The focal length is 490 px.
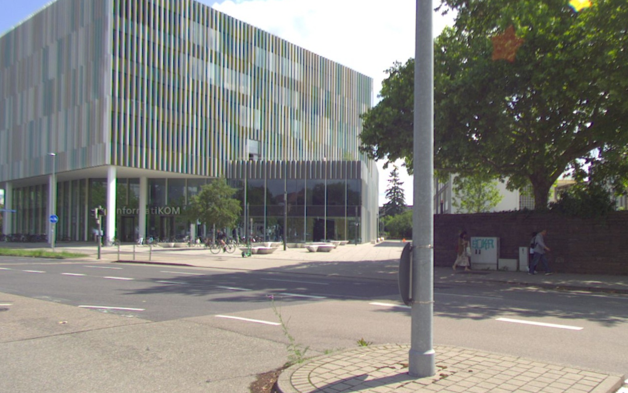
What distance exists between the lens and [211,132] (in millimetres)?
61693

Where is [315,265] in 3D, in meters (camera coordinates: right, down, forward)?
(0.10, 3.35, 24.53)

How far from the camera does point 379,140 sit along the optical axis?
58.3ft

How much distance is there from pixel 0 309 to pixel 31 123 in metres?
64.1

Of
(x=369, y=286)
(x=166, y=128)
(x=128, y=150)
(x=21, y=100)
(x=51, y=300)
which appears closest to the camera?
(x=51, y=300)

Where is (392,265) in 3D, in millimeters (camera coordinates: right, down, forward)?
(3725, 3176, 22870)

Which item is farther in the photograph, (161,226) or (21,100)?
(21,100)

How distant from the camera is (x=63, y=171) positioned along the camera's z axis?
59.6 metres

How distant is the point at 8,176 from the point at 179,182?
23.0 meters

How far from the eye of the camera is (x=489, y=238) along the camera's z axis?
19642 mm

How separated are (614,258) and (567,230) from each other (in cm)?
191

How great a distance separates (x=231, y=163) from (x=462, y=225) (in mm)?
45752

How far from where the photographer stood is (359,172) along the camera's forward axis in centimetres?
6050

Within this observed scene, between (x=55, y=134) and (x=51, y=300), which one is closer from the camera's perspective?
(x=51, y=300)

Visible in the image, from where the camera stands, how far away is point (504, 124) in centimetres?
1502

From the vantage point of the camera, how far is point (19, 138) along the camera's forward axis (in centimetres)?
6906

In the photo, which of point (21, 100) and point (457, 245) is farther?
point (21, 100)

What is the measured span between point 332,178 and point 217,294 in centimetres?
4924

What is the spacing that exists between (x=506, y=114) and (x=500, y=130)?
92 cm

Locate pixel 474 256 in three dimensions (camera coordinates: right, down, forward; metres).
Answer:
(6.71, 2.43, 20.02)

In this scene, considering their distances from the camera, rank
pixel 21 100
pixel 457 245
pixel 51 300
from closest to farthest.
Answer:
pixel 51 300, pixel 457 245, pixel 21 100

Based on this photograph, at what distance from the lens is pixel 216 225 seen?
43273 millimetres

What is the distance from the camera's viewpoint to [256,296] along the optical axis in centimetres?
1200
